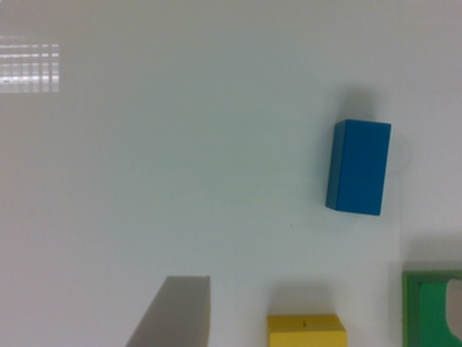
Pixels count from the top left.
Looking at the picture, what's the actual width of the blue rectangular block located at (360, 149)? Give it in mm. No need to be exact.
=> The true width of the blue rectangular block located at (360, 149) is 36 mm.
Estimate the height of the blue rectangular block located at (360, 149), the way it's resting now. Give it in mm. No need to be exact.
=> As it sits, the blue rectangular block located at (360, 149) is 26 mm tall.
